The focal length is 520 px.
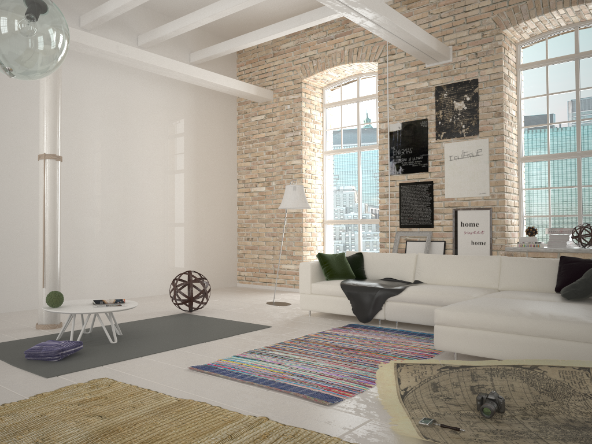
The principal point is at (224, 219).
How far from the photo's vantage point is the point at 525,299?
480 centimetres

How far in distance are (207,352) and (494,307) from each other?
2380mm

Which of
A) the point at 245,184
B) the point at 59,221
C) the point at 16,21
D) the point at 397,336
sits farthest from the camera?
the point at 245,184

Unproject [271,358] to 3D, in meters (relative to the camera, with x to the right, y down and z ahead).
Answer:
(0.39, 1.15, 4.28)

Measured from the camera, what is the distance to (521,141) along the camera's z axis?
7.29 m

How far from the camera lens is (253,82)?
32.4ft

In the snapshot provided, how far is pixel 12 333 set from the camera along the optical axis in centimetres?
538

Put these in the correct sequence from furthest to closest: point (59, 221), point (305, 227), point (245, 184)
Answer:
1. point (245, 184)
2. point (305, 227)
3. point (59, 221)

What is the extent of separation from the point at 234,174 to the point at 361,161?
2.43 metres

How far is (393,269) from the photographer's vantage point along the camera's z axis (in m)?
6.44

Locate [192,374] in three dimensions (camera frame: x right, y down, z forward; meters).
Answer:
(-0.24, 1.15, 3.80)

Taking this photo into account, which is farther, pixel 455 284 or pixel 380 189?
pixel 380 189

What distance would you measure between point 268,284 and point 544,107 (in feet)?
16.8

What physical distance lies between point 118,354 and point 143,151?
4.69 metres

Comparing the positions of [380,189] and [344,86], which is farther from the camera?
[344,86]

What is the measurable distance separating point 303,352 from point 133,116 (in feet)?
17.2

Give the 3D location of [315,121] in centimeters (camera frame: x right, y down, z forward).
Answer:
(164, -178, 936)

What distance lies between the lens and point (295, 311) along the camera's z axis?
22.3 ft

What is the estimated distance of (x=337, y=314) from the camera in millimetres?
6548

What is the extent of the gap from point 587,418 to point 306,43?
24.5ft

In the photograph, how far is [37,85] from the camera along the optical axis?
23.5ft

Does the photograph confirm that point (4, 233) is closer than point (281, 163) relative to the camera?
Yes

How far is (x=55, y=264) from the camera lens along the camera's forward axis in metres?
5.67
